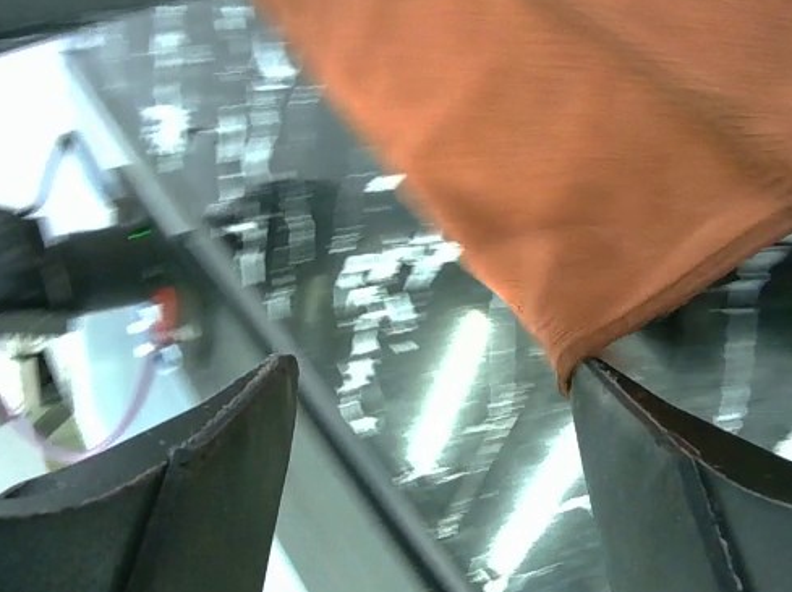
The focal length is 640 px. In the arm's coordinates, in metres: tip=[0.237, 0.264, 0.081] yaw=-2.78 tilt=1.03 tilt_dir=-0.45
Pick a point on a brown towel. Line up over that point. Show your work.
Brown towel: pixel (630, 86)
Spot straight below the gripper: (582, 326)
Offset right in the image ~ 0.010 m
Offset up in the image ~ 0.068 m
Image right, in the arm's axes = (cos(yaw), sin(yaw)) = (cos(-2.78), sin(-2.78)) = (-0.935, -0.354)
Image up, in the arm's axes = (-sin(yaw), cos(yaw)) = (0.354, -0.935)
Move = offset right * image right + offset up * image up = 0.010 * (-0.935, -0.354) + 0.068 * (0.354, -0.935) = (0.015, -0.067) m
New position = tip + move = (0.237, 0.264) + (0.015, -0.067) = (0.252, 0.197) m
Length of the move = sqrt(0.015**2 + (-0.067)**2) = 0.069 m
Lined up before the move (within 0.02 m)? 0.069 >= 0.02, so no
